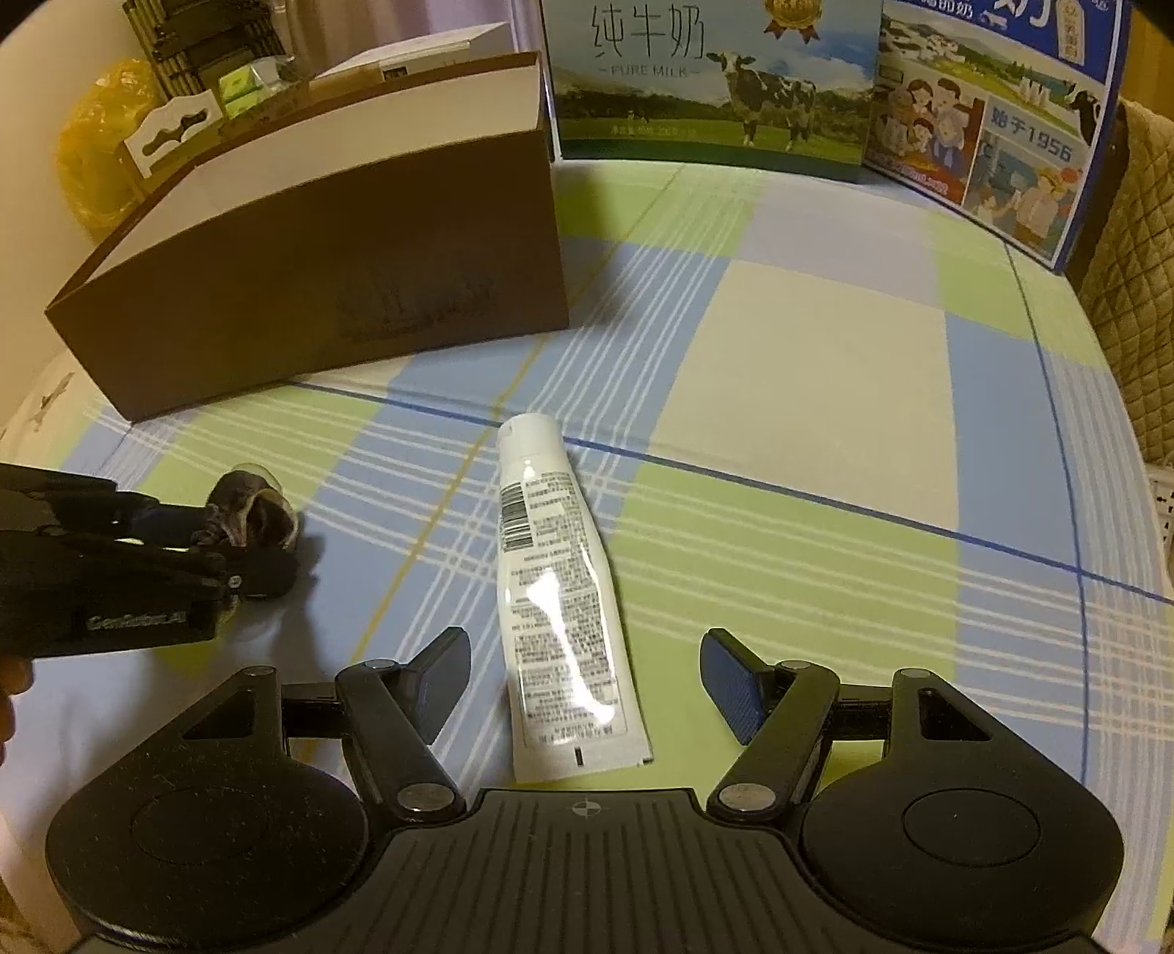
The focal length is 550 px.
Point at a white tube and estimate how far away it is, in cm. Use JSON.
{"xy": [562, 588], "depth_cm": 19.4}
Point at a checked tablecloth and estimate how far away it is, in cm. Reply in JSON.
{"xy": [808, 353], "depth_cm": 26.8}
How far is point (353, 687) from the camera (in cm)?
8.5
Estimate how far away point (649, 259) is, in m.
0.326
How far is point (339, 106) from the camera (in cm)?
33.9
